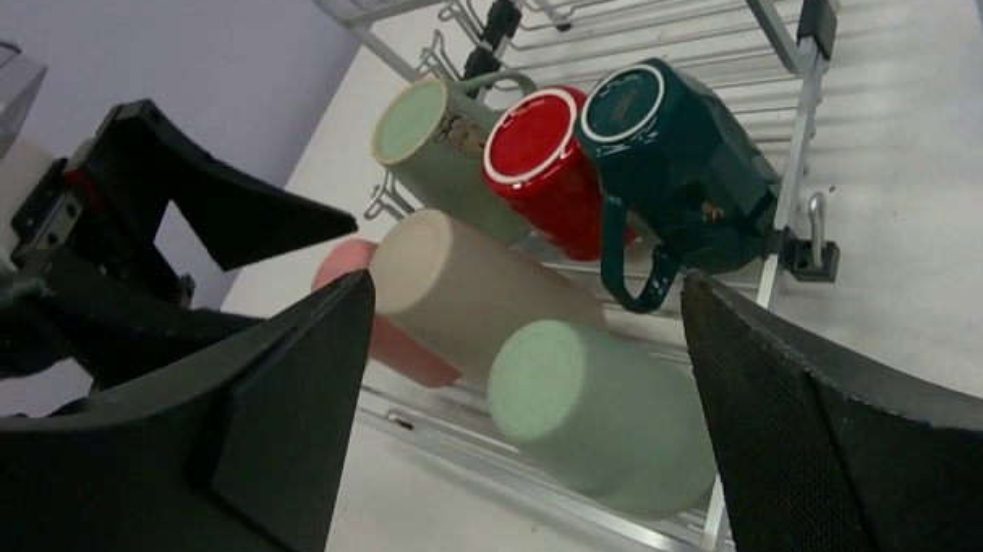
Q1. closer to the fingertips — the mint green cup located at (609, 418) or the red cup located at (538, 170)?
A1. The mint green cup.

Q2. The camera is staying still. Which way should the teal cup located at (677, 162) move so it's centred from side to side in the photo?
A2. Left.

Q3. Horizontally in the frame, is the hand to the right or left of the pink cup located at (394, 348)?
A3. Right.

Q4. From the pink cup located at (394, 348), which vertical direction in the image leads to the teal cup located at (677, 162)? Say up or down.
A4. Up.

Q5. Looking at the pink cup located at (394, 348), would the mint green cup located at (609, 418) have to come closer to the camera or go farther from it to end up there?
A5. Farther.

